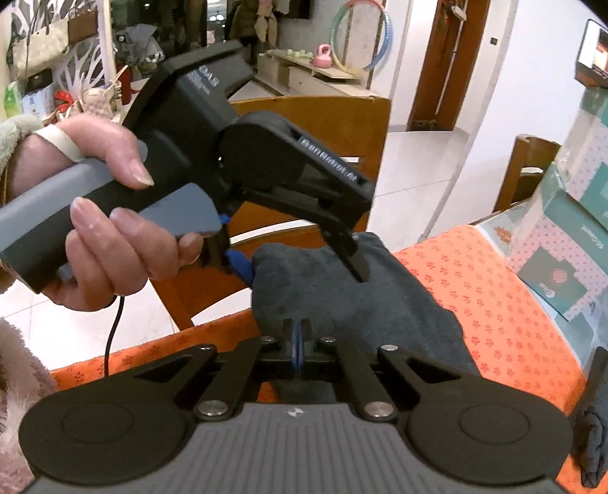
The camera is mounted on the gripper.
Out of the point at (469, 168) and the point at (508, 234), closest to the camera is the point at (508, 234).
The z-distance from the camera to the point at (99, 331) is 39 inches.
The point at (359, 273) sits 7 inches from the camera.
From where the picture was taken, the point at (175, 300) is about 16 inches away.
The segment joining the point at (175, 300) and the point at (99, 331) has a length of 37 inches.
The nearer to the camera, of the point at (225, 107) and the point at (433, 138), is the point at (225, 107).
